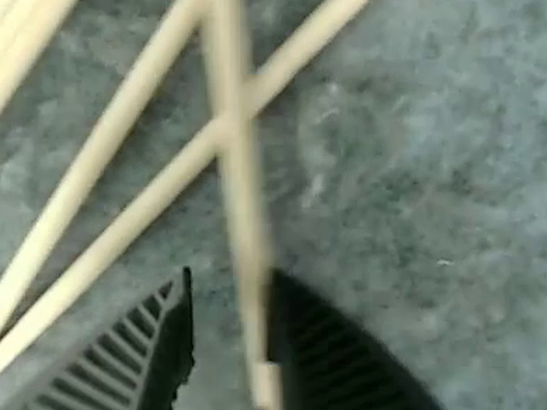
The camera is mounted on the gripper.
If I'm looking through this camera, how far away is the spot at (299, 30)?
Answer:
12.3 cm
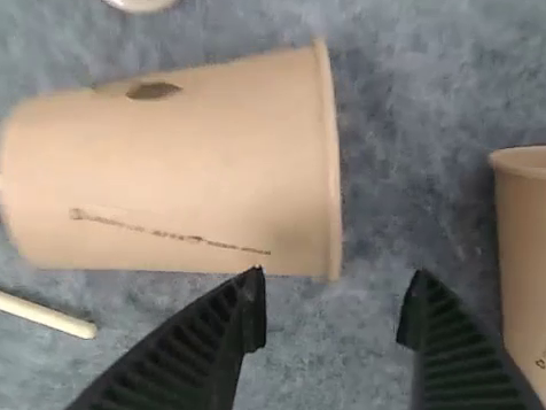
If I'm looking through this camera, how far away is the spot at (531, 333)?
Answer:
17.2 cm
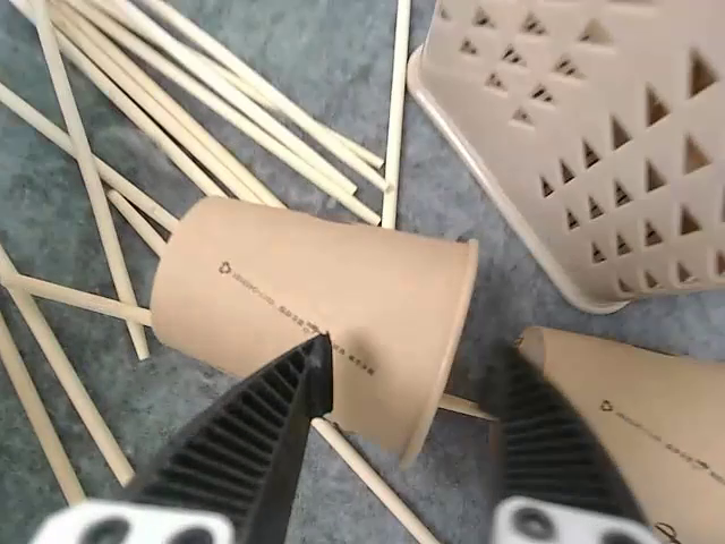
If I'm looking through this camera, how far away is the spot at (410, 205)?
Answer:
22.0 cm
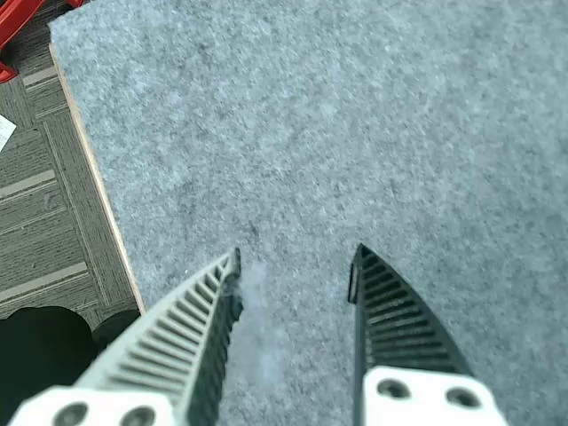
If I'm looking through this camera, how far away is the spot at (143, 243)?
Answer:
24.2 cm
